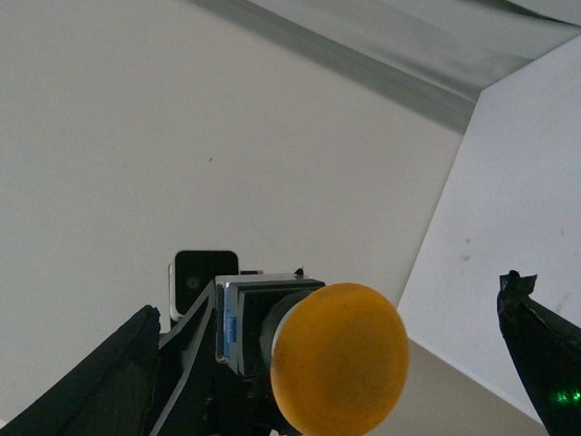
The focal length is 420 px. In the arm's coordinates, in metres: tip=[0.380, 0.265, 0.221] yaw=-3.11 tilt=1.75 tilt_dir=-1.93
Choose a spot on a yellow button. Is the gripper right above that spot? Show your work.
Yellow button: at (339, 360)
Where the gripper would land: (329, 315)
Gap right in the image ~ -0.008 m (measured in the arm's xy plane; from this camera angle, the point appears right of the landing spot)
Gap up in the image ~ -0.003 m
Image right, in the arm's axes = (cos(yaw), sin(yaw)) = (cos(-3.11), sin(-3.11)) = (-1.000, -0.032)
Image up, in the arm's axes = (-sin(yaw), cos(yaw)) = (0.032, -1.000)
Move = gap right * image right + gap up * image up = -0.008 * (-1.000, -0.032) + (-0.003) * (0.032, -1.000) = (0.008, 0.003) m
Goal = tip + move = (0.380, 0.265) + (0.008, 0.003) = (0.388, 0.268) m
Length of the move = sqrt(0.008**2 + 0.003**2) = 0.009 m
Lined up (within 0.02 m)? 0.009 < 0.02, so yes
